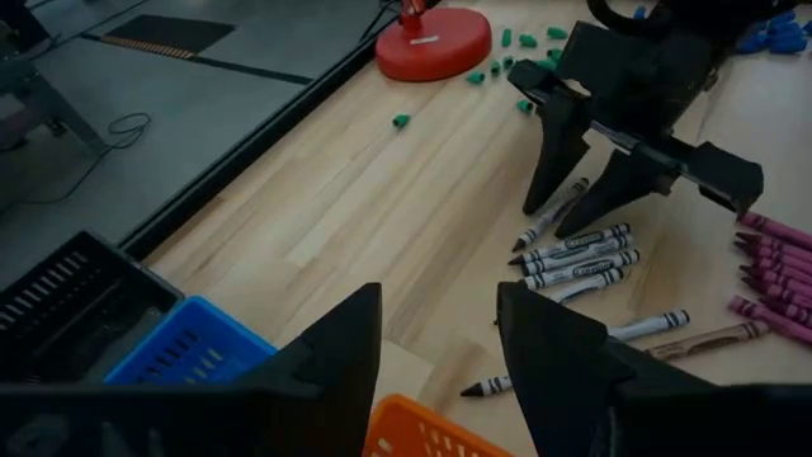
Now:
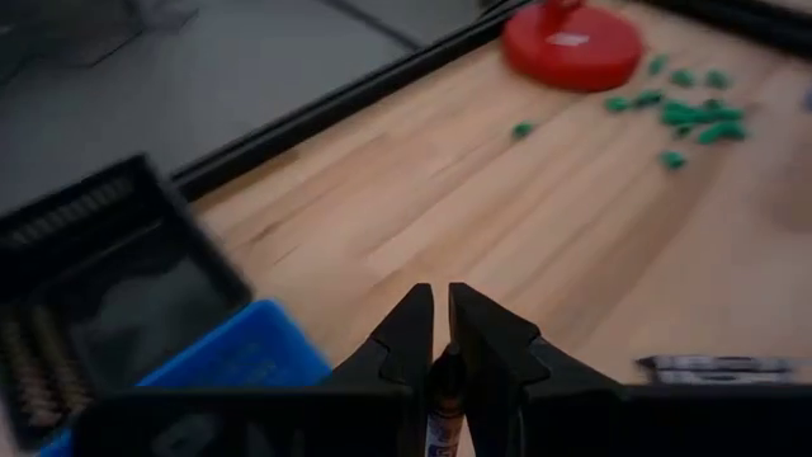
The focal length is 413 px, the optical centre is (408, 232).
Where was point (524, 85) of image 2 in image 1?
[400, 87]
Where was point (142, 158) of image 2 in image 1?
[86, 232]
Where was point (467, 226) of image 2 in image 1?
[365, 208]
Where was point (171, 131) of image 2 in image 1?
hidden
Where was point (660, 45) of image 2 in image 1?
[508, 20]
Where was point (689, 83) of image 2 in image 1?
[533, 42]
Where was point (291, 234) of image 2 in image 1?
[225, 258]
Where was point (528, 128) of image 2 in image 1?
[405, 119]
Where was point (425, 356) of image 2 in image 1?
on the gripper
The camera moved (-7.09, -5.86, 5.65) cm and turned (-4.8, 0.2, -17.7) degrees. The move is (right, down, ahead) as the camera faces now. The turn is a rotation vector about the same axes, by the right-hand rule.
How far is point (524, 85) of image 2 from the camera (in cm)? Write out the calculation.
Same point in image 1: (400, 87)
Lens distortion: small
With the camera's turn undone = (400, 87) rotated by (4.8, -0.2, 17.7) degrees = (450, 52)
Shift in x = 450 - 524 = -74 px
Pixels from centre = 450 - 408 = 42 px
Depth = (focal length * move right - pixels from centre * move ahead) / shift = (413 * (-7.09) - 42 * 5.65) / (-74) = (-2928.17 - 237.3) / (-74) = -3165.47 / (-74) = 42.8 cm
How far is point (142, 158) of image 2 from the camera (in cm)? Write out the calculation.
Same point in image 1: (86, 232)
Lens distortion: small
With the camera's turn undone = (86, 232) rotated by (4.8, -0.2, 17.7) degrees = (100, 98)
Shift in y = 98 - 158 = -60 px
Pixels from centre = 98 - 232 = -134 px
Depth = (focal length * move down - pixels from centre * move ahead) / shift = (413 * (-5.86) - (-134) * 5.65) / (-60) = (-2420.18 - (-757.1)) / (-60) = -1663.08 / (-60) = 27.7 cm
